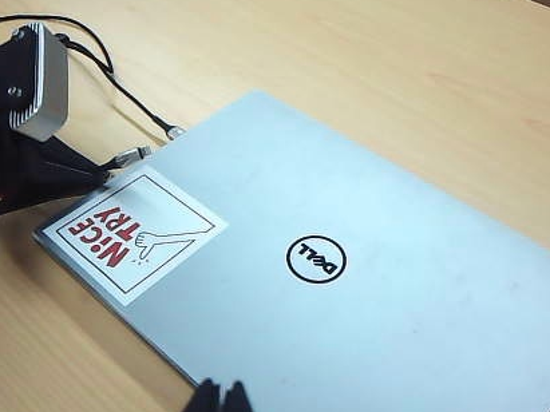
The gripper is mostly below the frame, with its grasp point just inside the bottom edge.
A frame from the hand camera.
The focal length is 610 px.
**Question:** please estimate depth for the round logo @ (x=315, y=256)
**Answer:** 0.409 m

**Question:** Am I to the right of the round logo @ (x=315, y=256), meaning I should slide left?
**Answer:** No

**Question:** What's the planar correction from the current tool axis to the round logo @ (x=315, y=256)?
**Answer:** 0.026 m to the right / 0.181 m down

